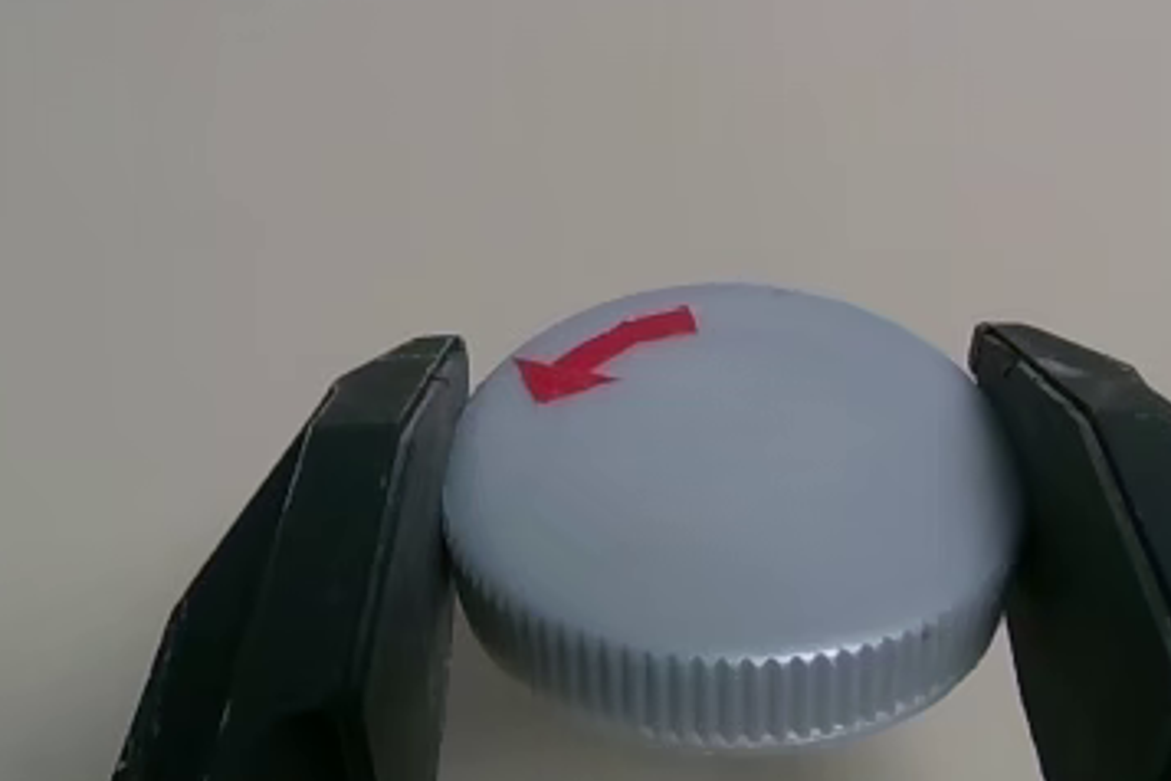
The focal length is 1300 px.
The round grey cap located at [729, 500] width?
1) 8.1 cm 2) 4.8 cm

2

